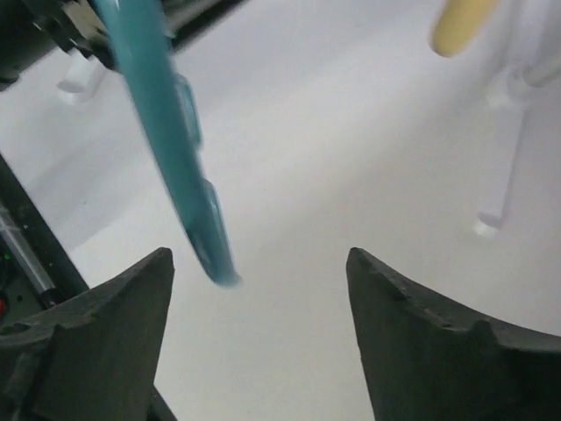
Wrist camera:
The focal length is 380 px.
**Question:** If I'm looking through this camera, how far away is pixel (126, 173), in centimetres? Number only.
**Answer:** 44.1

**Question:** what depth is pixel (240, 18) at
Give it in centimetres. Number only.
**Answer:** 47.0

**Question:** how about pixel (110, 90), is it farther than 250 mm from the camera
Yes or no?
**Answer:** yes

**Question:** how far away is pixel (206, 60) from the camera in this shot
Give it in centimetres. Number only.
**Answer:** 46.2

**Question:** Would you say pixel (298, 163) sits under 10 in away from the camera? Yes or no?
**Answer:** no

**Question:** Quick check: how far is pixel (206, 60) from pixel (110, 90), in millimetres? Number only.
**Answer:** 122

